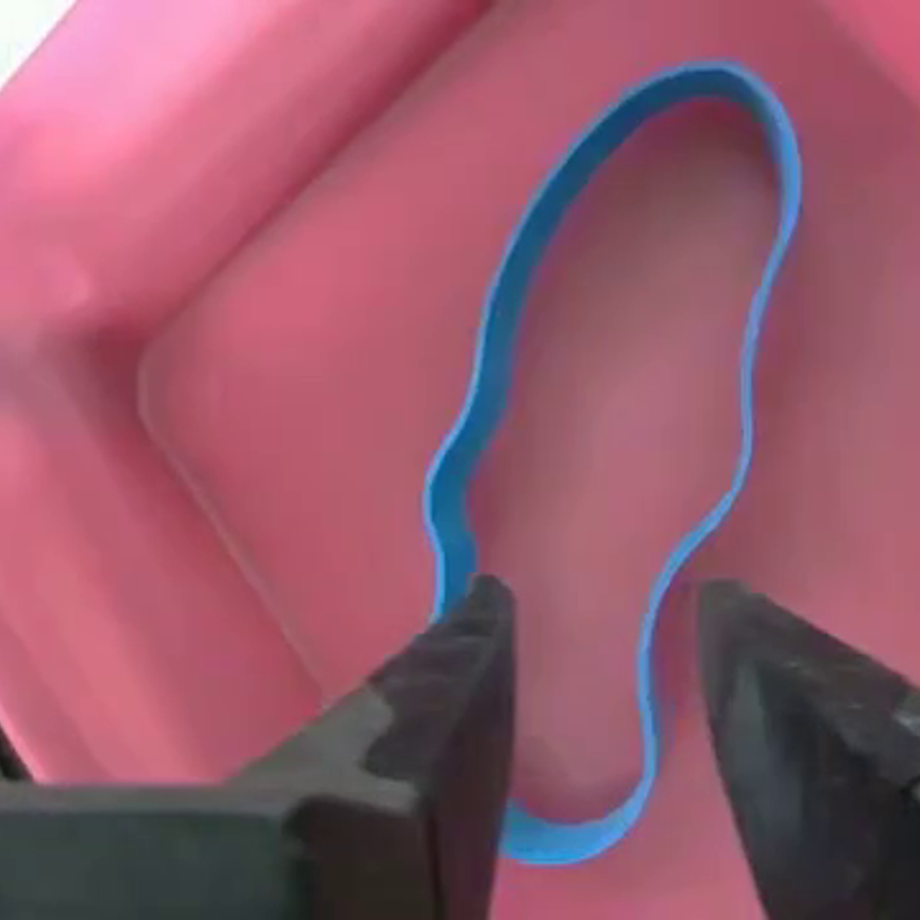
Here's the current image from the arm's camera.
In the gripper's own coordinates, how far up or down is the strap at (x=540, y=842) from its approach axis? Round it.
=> Down by 7 cm.
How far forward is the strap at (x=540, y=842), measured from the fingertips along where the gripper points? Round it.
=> Around 3 cm.
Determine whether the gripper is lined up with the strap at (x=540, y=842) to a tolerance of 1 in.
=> No.
